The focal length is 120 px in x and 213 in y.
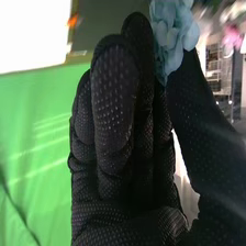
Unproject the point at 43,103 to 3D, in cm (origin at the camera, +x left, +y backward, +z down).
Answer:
(63.6, -97.0, -8.1)

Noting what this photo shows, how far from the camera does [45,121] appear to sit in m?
0.992

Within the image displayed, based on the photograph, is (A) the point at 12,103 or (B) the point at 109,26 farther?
(A) the point at 12,103

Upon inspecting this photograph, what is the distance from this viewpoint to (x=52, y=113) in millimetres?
1001

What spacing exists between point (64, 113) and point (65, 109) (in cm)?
2.3

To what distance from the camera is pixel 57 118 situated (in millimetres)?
1020

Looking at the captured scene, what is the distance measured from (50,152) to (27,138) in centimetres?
17.3

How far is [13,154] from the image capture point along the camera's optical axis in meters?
0.963

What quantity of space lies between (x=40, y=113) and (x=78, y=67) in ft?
1.192

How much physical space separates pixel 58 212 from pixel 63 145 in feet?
1.240

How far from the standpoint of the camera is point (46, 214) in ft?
3.638

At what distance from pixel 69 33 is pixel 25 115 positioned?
1049 mm

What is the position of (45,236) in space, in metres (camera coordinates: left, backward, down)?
(0.723, -1.130, 0.593)

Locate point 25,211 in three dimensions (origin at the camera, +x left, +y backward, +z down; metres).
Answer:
(0.832, -1.040, 0.425)

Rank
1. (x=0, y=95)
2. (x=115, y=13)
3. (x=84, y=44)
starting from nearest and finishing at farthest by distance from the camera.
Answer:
1. (x=115, y=13)
2. (x=84, y=44)
3. (x=0, y=95)

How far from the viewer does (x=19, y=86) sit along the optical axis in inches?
36.11

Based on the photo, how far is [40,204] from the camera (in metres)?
1.075

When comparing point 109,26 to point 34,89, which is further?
point 34,89

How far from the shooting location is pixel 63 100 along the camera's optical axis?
101.6 cm

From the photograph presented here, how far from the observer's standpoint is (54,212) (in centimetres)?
113.3

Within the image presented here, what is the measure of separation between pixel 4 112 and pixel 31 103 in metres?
0.181

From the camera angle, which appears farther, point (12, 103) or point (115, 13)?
point (12, 103)

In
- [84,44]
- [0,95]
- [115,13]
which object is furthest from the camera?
[0,95]
